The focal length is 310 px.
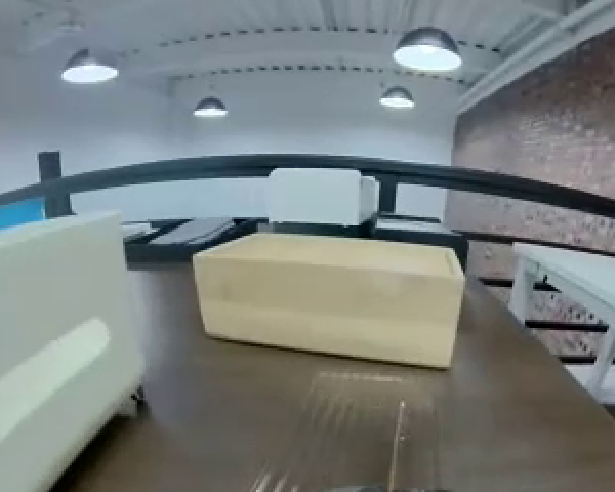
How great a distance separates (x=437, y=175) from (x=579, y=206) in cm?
63.9

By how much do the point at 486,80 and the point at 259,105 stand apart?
418.5cm

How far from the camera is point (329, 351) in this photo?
0.275 meters

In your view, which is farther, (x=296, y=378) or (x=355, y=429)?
(x=296, y=378)

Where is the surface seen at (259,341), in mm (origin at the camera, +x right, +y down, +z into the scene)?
(-50, 92, 301)

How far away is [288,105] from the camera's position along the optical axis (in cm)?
634.7

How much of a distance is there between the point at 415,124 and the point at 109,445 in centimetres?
680.3

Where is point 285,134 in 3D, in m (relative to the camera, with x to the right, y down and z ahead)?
(-0.467, -2.240, 6.479)

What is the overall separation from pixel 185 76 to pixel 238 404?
7.616 metres

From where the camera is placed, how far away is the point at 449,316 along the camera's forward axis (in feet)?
0.743

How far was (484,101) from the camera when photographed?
4.509 m

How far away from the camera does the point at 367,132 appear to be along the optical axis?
623.0cm

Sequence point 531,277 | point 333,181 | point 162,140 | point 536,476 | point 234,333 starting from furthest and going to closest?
point 162,140 > point 531,277 > point 333,181 > point 234,333 > point 536,476

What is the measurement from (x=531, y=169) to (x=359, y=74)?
416.4 centimetres

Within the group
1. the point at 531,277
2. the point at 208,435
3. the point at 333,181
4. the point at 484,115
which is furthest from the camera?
the point at 484,115

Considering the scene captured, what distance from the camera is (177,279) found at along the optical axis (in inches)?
20.92

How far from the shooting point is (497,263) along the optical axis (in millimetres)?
3583

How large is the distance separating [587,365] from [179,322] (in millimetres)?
1925

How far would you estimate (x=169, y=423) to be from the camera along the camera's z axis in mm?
197

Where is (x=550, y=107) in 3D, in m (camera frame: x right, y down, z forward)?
(2.317, -1.594, 2.575)

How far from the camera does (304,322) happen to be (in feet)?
0.913

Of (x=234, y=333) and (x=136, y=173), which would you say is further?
(x=136, y=173)

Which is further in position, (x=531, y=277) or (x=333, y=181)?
(x=531, y=277)
